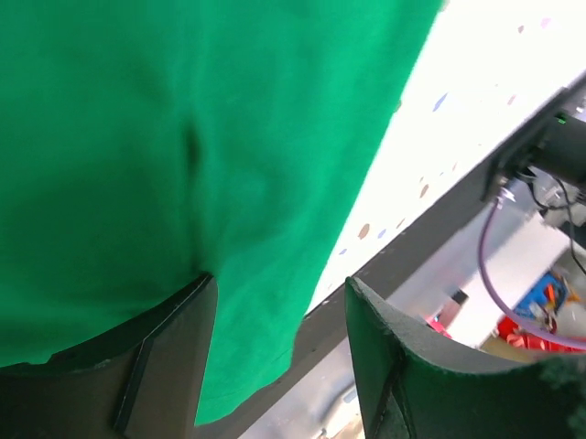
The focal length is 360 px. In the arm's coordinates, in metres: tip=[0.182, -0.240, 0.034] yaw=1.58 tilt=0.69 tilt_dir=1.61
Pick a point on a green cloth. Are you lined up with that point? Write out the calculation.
Green cloth: at (184, 137)
Where the gripper would land, going straight down: (248, 249)
Gap right in the image ≈ -0.014 m
Gap up in the image ≈ 0.062 m
Image right, in the arm's axes = (cos(yaw), sin(yaw)) = (cos(1.58), sin(1.58)) = (-0.009, 1.000)
Image up, in the arm's axes = (-sin(yaw), cos(yaw)) = (-1.000, -0.009)
Move = gap right × image right + gap up × image up = -0.014 × (-0.009, 1.000) + 0.062 × (-1.000, -0.009) = (-0.062, -0.015) m
Target = tip + move = (0.182, -0.240) + (-0.062, -0.015) = (0.120, -0.255) m
Length of the move = √((-0.062)² + (-0.015)²) = 0.064 m
Lined up (within 0.02 m)? 0.064 ≥ 0.02, so no
